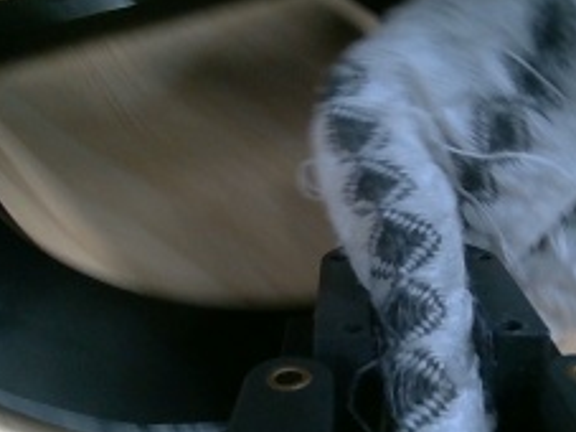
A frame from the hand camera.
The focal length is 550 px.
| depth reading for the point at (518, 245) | 0.098 m |
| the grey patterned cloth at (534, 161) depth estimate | 0.092 m |
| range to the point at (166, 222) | 0.176 m |
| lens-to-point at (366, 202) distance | 0.083 m |
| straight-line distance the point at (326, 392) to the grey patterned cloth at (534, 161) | 0.056 m |
